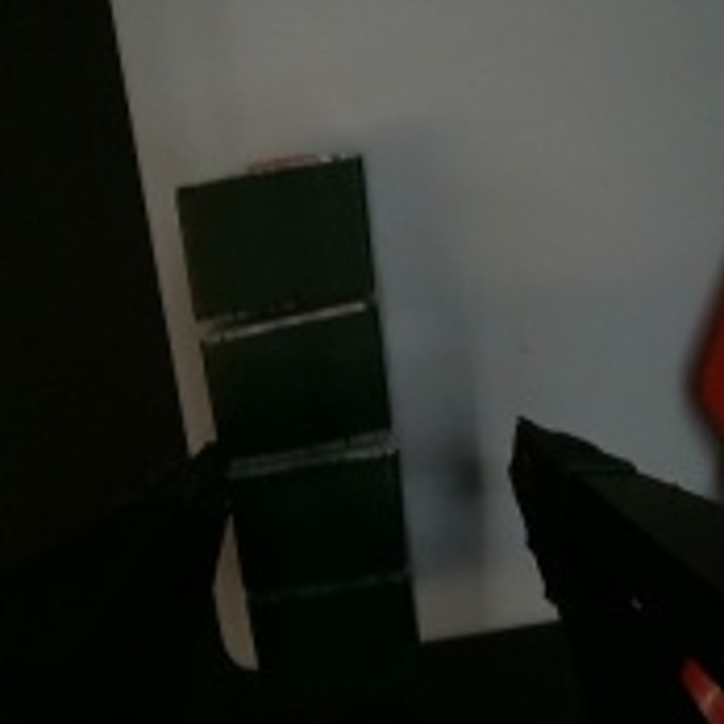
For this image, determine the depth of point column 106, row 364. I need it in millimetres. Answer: 180
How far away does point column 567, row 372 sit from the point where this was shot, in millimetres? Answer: 180
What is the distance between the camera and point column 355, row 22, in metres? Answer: 0.165
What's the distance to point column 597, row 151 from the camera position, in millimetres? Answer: 171
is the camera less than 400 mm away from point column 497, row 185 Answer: yep
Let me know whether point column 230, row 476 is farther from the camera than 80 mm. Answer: yep
